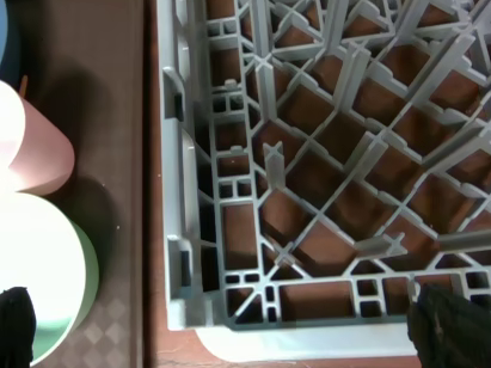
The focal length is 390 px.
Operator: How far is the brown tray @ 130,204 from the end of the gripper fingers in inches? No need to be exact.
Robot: approx. 9 inches
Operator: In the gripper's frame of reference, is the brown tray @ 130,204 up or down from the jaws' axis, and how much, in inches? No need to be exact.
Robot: down 3 inches
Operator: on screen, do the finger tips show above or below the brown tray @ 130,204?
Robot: below
